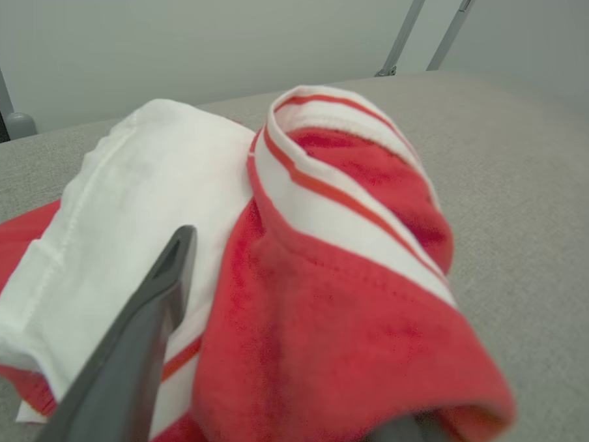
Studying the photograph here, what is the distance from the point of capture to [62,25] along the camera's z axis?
38.7 cm

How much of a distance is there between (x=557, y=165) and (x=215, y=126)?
17.06 inches

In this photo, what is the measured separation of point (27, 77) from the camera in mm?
395

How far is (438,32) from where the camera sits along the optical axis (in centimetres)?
90.0

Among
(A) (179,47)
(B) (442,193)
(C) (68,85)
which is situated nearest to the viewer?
(B) (442,193)

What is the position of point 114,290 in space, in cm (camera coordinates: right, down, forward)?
(-5.8, 2.3, 9.5)

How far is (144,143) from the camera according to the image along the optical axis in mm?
131

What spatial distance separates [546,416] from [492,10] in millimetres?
928

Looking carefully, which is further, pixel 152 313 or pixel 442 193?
pixel 442 193

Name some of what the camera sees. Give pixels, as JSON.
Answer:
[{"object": "clothing", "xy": [330, 313]}]

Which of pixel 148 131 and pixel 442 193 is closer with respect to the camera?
pixel 148 131

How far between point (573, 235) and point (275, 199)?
328 mm

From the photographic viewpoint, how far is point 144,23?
1.509 feet

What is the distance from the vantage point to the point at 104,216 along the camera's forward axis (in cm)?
11.0

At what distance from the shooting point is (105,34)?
43.1 cm

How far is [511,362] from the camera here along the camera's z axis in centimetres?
19.9

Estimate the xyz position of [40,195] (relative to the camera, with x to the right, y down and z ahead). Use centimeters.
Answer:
(-18.2, -1.8, 20.2)

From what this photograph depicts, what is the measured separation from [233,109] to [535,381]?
0.35 metres
